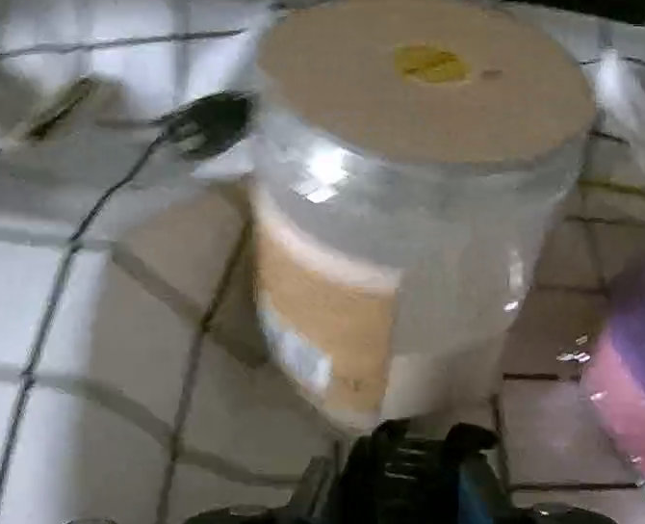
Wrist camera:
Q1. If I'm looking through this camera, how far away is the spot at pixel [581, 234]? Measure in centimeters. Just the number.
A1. 24.6

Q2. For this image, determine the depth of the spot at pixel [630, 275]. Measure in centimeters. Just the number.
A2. 19.6

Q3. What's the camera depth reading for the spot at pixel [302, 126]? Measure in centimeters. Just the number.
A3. 13.8

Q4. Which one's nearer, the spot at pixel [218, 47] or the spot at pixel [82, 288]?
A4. spot at pixel [82, 288]

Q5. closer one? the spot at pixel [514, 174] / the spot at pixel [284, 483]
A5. spot at pixel [514, 174]

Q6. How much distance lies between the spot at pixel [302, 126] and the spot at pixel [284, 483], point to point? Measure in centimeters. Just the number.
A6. 9.2

